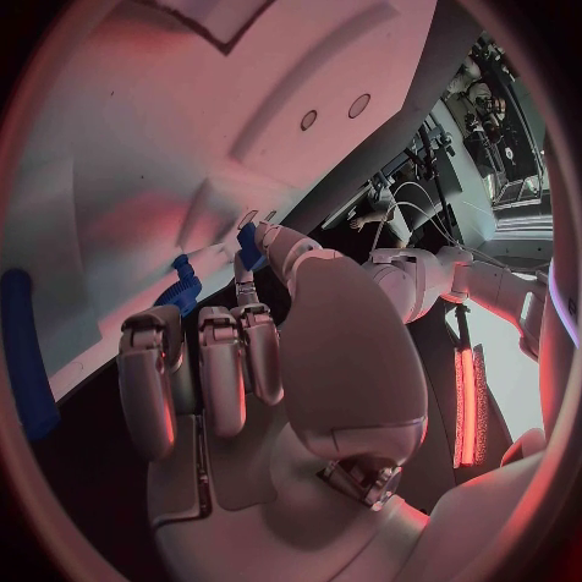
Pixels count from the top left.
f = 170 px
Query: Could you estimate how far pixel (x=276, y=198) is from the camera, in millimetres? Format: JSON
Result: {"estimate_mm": 151}
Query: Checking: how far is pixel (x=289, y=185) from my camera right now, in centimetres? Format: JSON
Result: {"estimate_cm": 14.4}
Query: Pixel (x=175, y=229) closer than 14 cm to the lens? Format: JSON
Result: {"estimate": true}
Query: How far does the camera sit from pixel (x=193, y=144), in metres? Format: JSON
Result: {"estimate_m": 0.054}
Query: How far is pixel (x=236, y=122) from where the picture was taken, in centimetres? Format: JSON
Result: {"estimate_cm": 6.0}
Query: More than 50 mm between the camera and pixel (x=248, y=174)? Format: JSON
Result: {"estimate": true}
